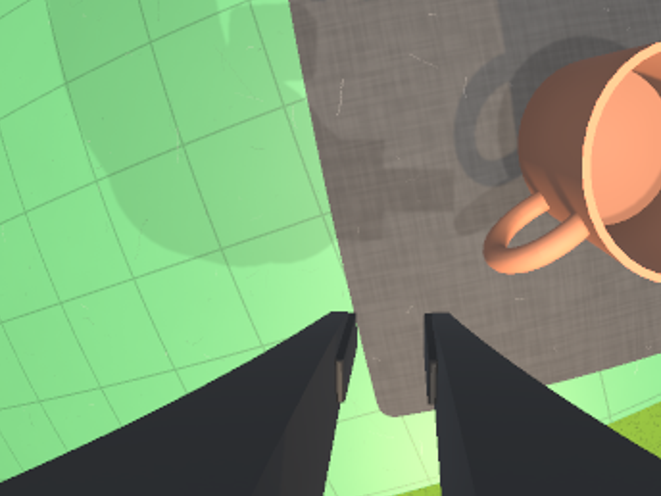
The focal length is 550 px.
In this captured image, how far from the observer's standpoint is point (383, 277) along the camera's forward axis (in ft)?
0.895

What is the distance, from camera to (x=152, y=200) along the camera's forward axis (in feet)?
0.909

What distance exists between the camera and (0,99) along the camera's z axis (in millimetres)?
274

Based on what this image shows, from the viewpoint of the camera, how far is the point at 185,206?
0.276 meters

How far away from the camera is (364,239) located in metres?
0.269

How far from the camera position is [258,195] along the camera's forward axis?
0.270 m

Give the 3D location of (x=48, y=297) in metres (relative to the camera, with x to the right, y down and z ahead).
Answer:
(-0.168, 0.033, 0.300)

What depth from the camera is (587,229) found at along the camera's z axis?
0.581 feet

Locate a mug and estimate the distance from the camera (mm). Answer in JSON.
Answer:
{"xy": [652, 162], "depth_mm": 239}

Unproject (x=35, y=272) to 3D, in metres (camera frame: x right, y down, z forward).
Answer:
(-0.176, 0.019, 0.297)

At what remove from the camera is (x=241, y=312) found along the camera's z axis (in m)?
0.287
